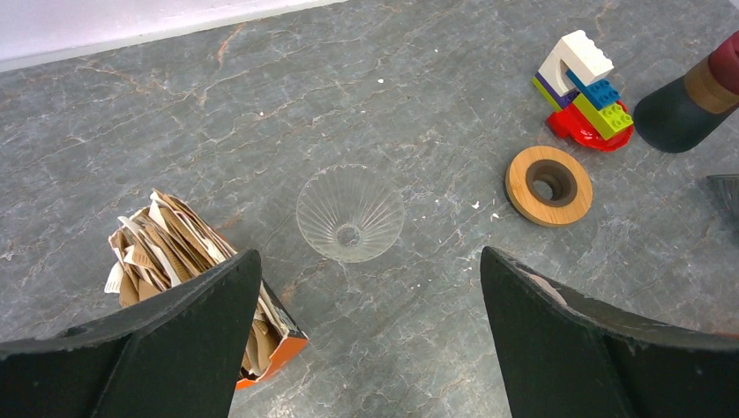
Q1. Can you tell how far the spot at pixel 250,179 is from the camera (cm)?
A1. 42.8

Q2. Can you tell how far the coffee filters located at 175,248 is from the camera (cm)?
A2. 24.4

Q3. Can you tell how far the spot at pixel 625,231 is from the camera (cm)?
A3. 44.6

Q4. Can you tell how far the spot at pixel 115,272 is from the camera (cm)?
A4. 23.1

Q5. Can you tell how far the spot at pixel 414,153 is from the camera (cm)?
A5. 46.0

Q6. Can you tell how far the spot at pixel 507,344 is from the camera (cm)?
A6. 11.8

